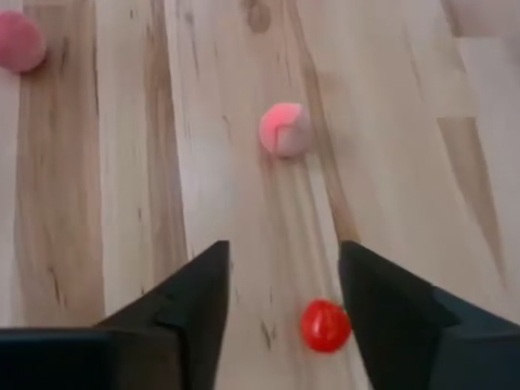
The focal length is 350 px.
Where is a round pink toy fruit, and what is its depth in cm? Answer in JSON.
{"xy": [284, 128], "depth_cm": 19.6}
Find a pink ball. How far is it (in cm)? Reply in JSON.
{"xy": [12, 44], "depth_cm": 19.1}
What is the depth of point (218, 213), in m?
0.20
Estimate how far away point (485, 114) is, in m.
0.26
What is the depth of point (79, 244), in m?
0.18
